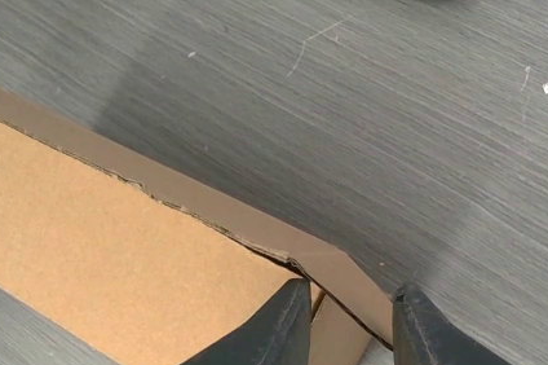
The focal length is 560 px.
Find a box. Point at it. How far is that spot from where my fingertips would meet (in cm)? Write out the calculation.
Where the fingertips would meet: pixel (347, 292), depth ≈ 14.9 cm
Box: pixel (142, 259), depth ≈ 20.4 cm
Forward = object depth − fingertip depth = 20.4 − 14.9 = 5.5 cm
Right of the fingertips ≈ -7.6 cm
Down from the fingertips ≈ -0.5 cm
Total distance = √(forward² + right² + down²) = √(5.5² + (-7.6)² + (-0.5)²) = 9.4 cm
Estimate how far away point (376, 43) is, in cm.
40.0
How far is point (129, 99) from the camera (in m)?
0.42
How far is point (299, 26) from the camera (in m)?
0.41
